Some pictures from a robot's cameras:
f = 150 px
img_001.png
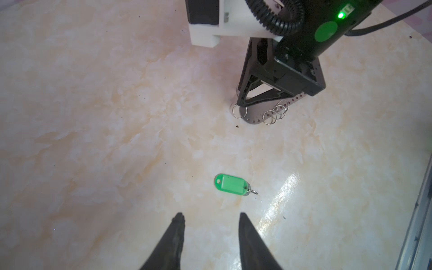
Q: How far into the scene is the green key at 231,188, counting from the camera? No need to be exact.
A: Somewhere near 22 cm.
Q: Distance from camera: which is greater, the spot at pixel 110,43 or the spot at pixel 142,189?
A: Probably the spot at pixel 110,43.
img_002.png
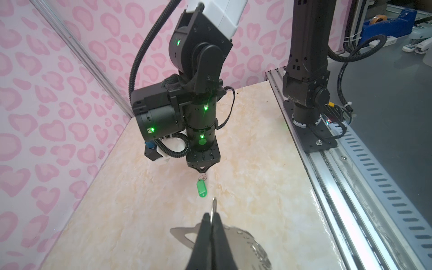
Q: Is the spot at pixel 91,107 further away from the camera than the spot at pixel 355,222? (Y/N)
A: Y
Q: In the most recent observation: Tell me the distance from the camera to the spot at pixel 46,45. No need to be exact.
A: The spot at pixel 46,45 sits about 54 cm away.
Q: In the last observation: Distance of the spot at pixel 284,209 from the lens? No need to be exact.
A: That's 31 cm.
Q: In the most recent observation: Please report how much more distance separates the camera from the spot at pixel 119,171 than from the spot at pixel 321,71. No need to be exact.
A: by 26 cm
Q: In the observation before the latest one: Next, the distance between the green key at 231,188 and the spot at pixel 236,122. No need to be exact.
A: That's roughly 10 cm.
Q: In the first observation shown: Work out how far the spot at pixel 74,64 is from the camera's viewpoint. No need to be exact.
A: Somewhere near 24 cm.
